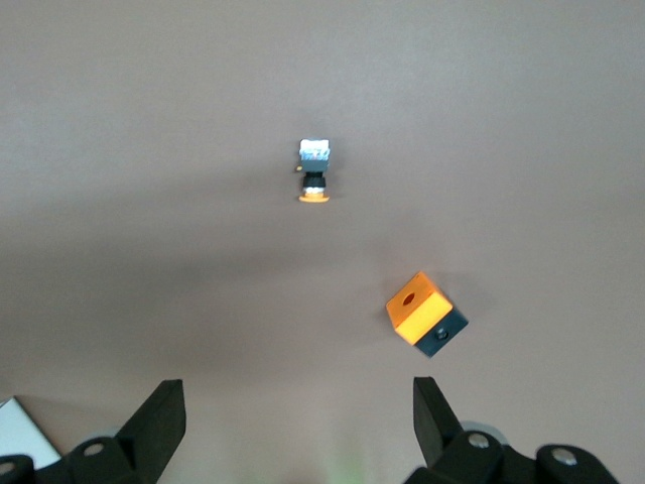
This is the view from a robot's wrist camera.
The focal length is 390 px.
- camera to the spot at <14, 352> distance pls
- The camera is separated from the spot at <14, 352> by 22.5 inches.
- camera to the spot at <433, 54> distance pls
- The camera is separated from the spot at <433, 54> by 18.4 inches.
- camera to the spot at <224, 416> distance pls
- The camera is separated from the spot at <224, 416> by 24.0 inches.
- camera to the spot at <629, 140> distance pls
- The camera is separated from the spot at <629, 140> by 19.6 inches.
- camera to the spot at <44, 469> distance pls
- The camera is separated from the spot at <44, 469> by 4.1 inches.
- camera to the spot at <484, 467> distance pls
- The camera is separated from the spot at <484, 467> by 3.7 inches.
